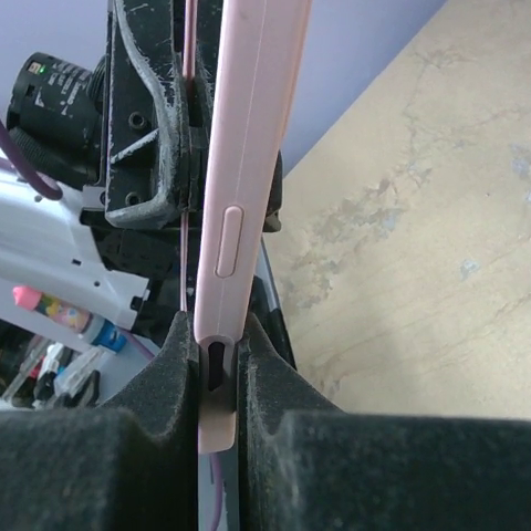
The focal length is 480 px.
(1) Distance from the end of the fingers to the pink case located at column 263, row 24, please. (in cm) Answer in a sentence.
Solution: Measured from the fingertips, the pink case located at column 263, row 24 is 9.7cm away.
